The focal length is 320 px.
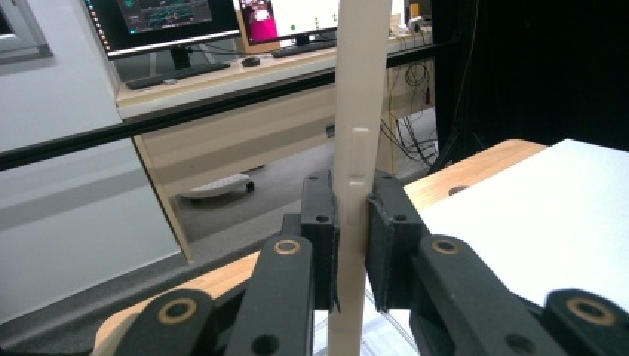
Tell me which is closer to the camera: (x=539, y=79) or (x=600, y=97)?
(x=600, y=97)

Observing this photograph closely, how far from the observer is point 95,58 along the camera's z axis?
3.389 ft

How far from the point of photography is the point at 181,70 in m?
1.480

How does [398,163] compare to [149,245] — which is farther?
[398,163]

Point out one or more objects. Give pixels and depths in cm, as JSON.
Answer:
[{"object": "phone", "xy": [359, 149], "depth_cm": 8.6}]

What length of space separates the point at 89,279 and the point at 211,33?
119.2cm

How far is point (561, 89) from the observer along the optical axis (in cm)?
122.4

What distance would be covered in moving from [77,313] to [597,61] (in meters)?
2.103

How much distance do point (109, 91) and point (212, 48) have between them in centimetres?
93.0

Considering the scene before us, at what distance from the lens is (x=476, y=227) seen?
1.362ft

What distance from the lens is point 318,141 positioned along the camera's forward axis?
1.567 meters

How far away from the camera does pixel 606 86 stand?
1.089 m

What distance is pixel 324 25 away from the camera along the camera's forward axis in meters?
1.674

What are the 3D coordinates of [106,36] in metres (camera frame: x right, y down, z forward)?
(-0.883, -0.598, 1.345)

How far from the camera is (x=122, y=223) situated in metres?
1.247

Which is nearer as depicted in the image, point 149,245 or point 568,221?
point 568,221

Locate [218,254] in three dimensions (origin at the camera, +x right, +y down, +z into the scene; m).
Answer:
(-0.435, 0.345, 1.449)

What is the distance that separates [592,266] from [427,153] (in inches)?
63.40
